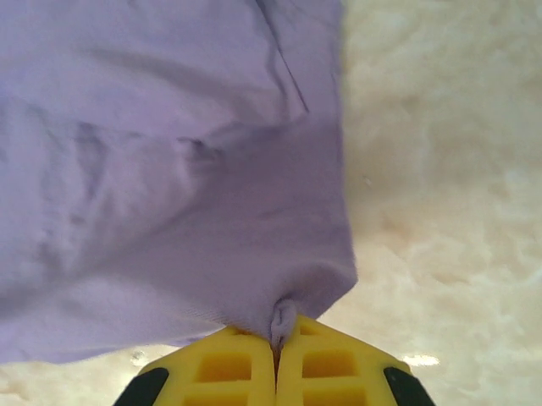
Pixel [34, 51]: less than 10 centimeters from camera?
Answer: no
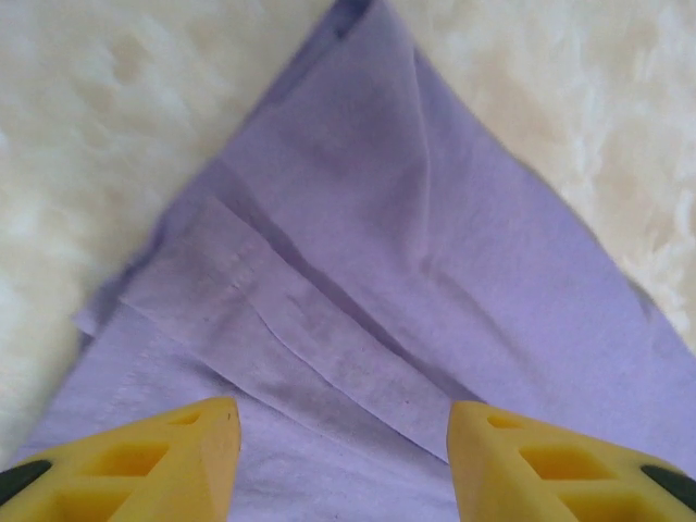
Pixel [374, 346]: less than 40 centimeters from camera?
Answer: yes
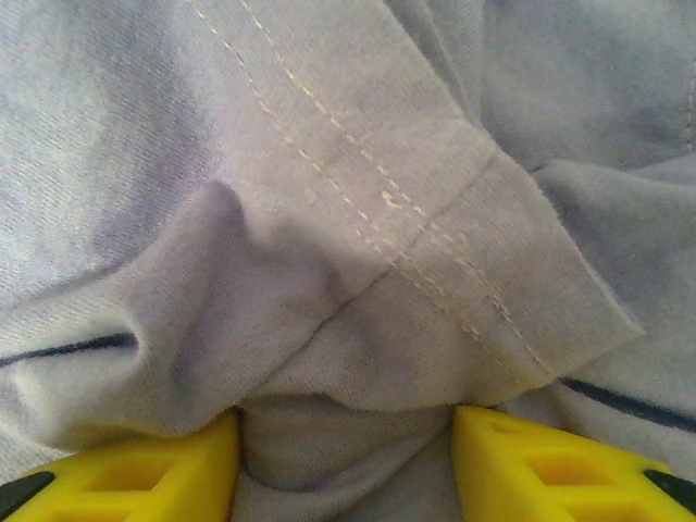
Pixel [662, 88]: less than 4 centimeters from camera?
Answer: no
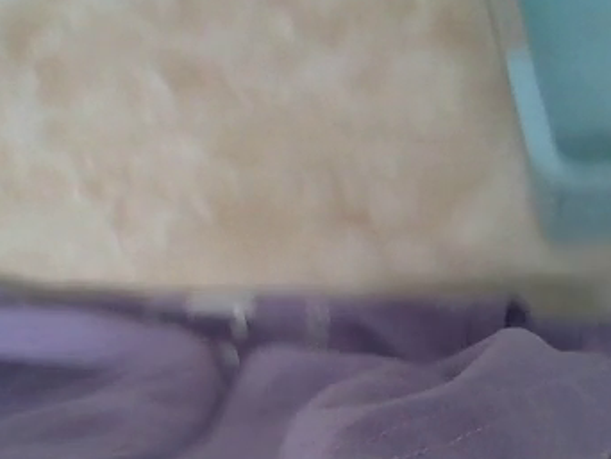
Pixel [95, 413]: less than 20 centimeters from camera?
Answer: no
